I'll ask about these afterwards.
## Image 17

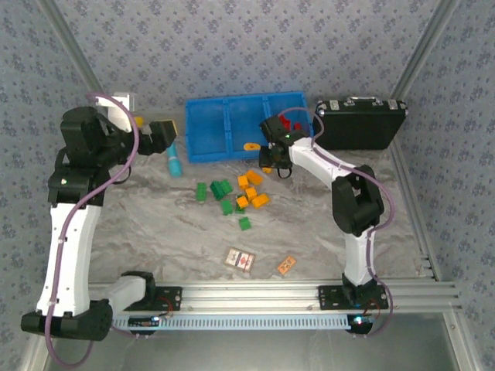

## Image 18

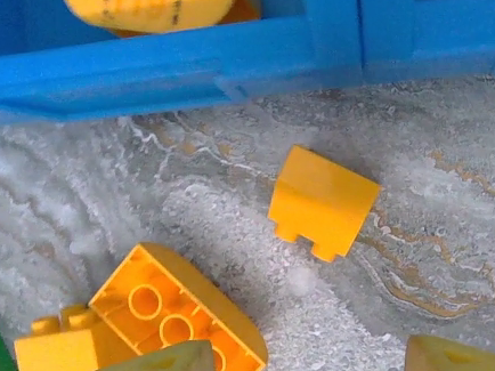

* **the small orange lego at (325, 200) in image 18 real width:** 3 cm
